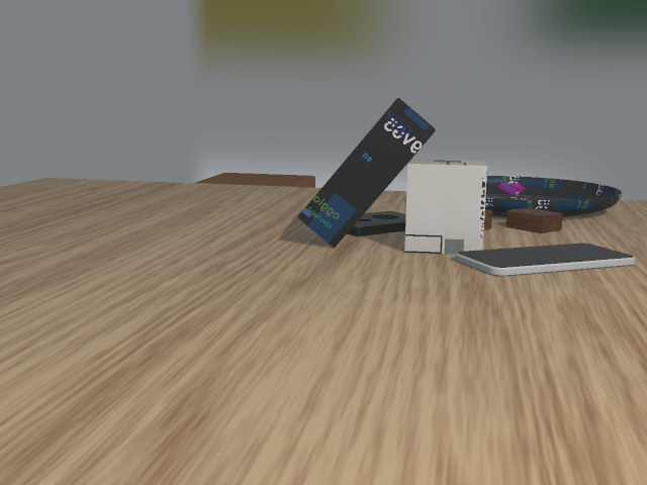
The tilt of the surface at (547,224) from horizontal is 90°.
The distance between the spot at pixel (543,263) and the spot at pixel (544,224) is 21 centimetres.
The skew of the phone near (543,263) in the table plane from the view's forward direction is 68°.
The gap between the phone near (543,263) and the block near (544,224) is 10 centimetres.
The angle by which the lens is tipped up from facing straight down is 79°.
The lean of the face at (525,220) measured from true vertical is 0°.
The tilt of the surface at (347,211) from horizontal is 90°.
